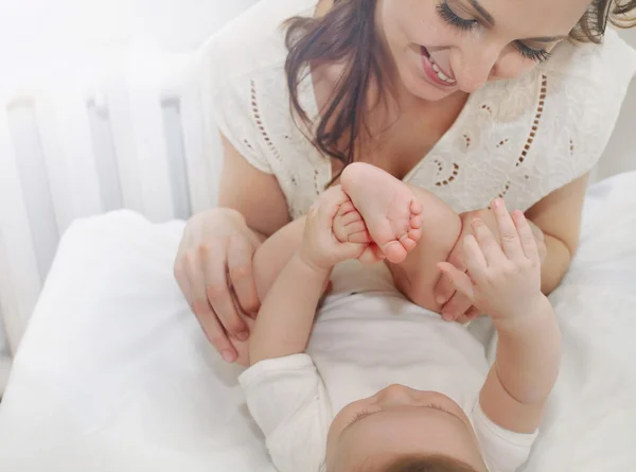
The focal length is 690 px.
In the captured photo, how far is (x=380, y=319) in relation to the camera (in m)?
0.85

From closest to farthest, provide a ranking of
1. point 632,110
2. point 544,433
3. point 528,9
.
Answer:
point 528,9 < point 544,433 < point 632,110

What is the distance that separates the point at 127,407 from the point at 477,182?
1.80ft

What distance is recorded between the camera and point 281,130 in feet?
3.10

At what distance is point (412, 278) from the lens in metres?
0.86

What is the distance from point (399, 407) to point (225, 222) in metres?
0.34

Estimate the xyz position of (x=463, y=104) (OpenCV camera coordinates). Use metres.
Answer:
(0.20, -0.18, 0.94)

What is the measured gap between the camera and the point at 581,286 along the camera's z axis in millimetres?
903

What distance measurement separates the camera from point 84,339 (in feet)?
2.79

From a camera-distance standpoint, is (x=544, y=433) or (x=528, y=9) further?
(x=544, y=433)

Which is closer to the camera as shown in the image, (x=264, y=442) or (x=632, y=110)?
(x=264, y=442)

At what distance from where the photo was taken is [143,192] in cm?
121

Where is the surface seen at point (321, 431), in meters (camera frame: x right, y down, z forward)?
(0.00, 0.21, 0.75)

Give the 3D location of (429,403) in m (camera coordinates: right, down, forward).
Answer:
(0.12, 0.18, 0.72)

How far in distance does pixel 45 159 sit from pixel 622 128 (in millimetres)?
1048

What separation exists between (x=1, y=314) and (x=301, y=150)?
2.21ft

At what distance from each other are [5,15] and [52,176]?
0.27m

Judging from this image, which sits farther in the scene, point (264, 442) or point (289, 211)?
point (289, 211)

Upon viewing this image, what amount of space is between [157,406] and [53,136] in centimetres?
55

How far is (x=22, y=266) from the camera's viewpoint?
1.19 metres

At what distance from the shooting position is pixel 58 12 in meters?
1.05

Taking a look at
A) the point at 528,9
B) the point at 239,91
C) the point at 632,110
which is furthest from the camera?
the point at 632,110

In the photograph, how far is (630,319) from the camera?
816 mm
